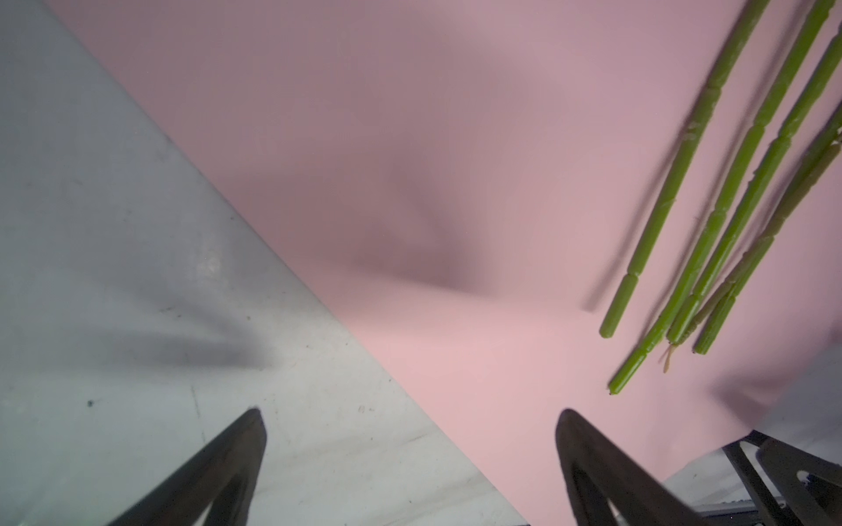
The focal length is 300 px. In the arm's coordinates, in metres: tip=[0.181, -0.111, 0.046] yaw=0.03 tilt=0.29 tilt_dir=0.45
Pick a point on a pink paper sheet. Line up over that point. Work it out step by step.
Pink paper sheet: at (434, 145)
Where the gripper would land: (390, 357)
Error right in the picture ≈ 0.017 m
Error up in the picture ≈ 0.080 m
Picture right, in the arm's axes = (cos(yaw), sin(yaw)) = (cos(0.03), sin(0.03)) = (1.000, 0.030)
Picture up, in the arm's axes = (-sin(yaw), cos(yaw)) = (-0.030, 1.000)
Move = error right × picture right + error up × picture up = 0.017 × (1.000, 0.030) + 0.080 × (-0.030, 1.000) = (0.015, 0.081) m
Target = tip + move = (0.181, -0.111) + (0.015, 0.081) = (0.196, -0.030) m
Length of the move = √(0.015² + 0.081²) = 0.082 m
Lined up before the move (within 0.02 m)? 0.082 ≥ 0.02, so no
